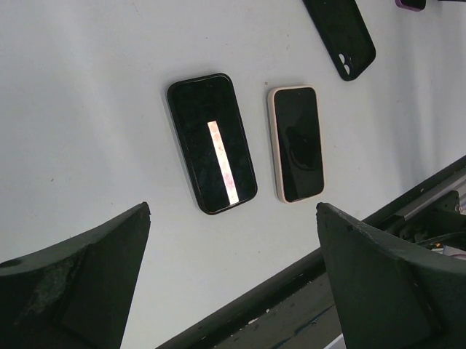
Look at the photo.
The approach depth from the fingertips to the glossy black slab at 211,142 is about 14.9 cm.
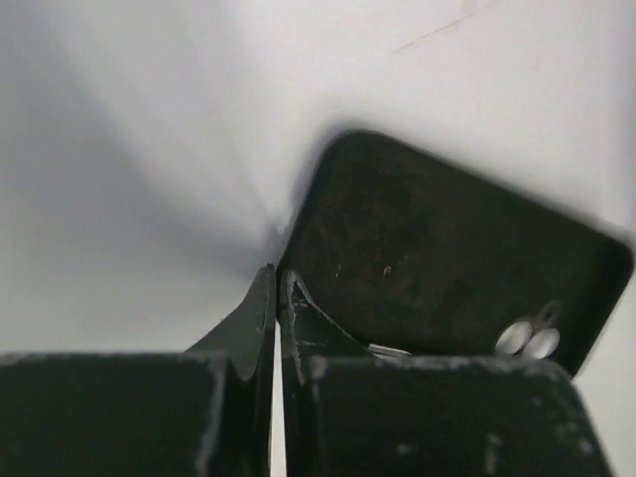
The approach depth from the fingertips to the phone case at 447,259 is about 1.4 cm.
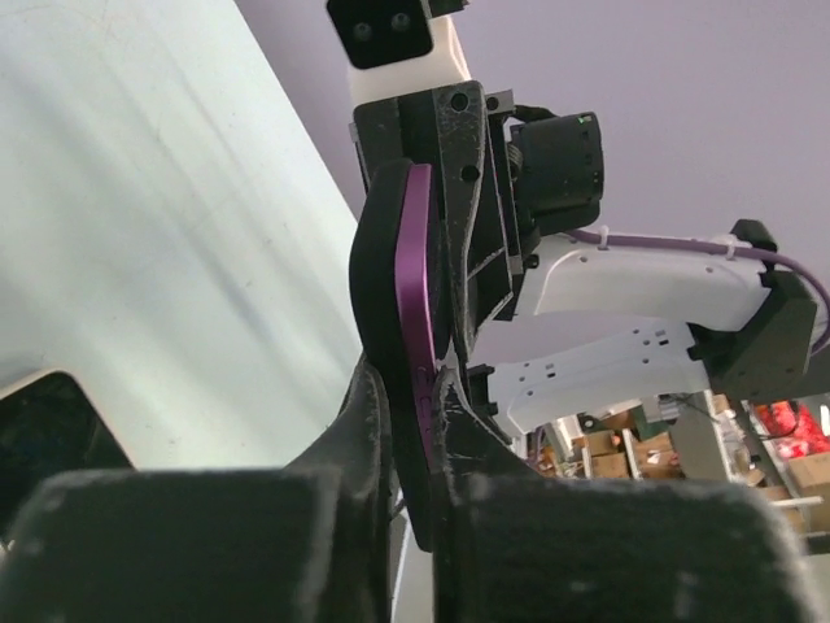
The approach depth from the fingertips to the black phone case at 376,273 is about 0.7 cm.
